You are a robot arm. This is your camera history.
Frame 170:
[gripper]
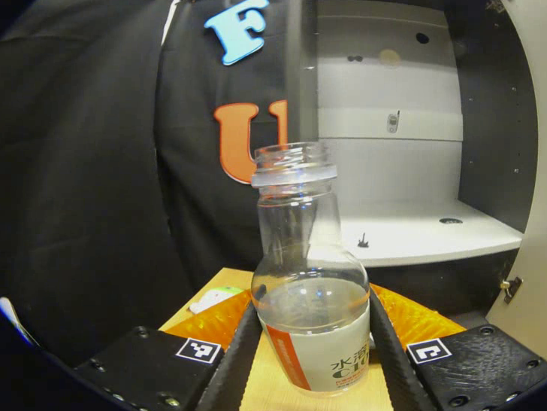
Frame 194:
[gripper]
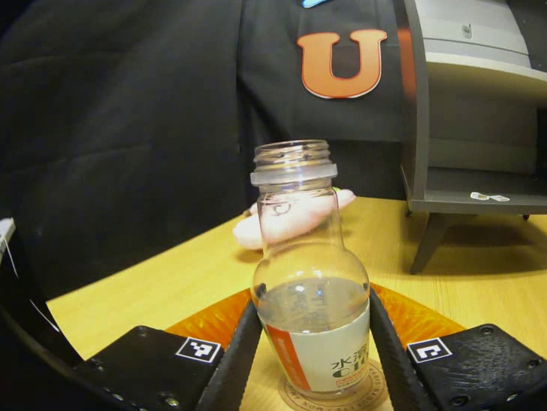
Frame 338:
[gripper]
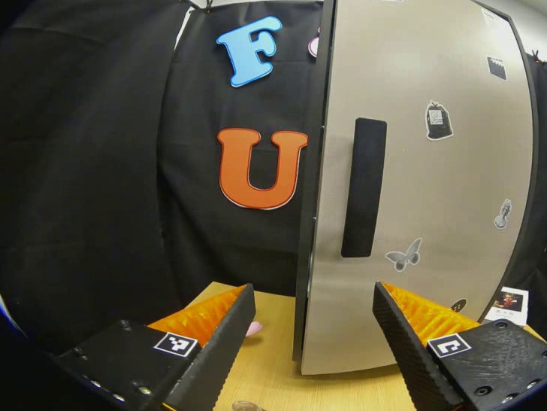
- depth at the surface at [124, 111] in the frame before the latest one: 539 mm
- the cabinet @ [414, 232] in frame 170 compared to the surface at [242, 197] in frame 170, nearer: The cabinet @ [414, 232] in frame 170
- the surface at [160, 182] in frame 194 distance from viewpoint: 670 mm
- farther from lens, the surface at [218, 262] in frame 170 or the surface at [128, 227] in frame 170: The surface at [218, 262] in frame 170
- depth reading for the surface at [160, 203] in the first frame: 806 mm
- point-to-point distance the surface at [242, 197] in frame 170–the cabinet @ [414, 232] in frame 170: 560 mm
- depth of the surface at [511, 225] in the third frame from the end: 248 mm
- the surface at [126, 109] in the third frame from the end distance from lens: 636 mm
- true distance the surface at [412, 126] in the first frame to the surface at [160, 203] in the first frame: 825 mm
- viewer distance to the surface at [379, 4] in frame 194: 479 mm
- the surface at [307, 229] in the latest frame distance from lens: 302 mm
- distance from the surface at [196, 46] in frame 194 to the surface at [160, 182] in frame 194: 518 mm
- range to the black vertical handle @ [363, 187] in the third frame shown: 273 mm
